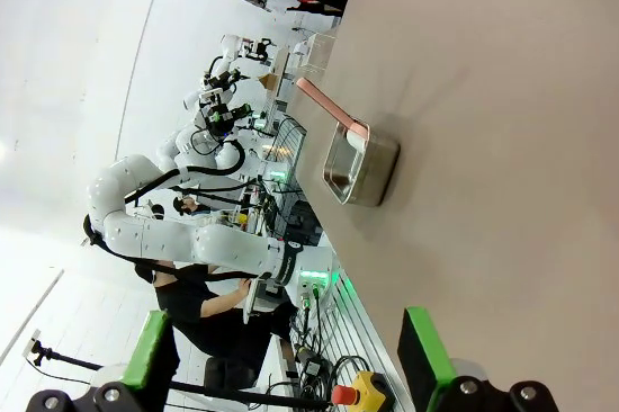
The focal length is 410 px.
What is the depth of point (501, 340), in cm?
31.0
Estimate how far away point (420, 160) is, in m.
0.530
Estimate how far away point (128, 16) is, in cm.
376.9
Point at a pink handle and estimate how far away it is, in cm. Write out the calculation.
Location: (310, 89)
Endpoints: (298, 80), (367, 137)
Size in the image = √((367 − 298)² + (137 − 80)²) = 89 px
Actual size ≈ 13.9 cm
Distance from the camera = focal length × actual size / size in the image = 410 × 13.9 / 89 = 64.0 cm
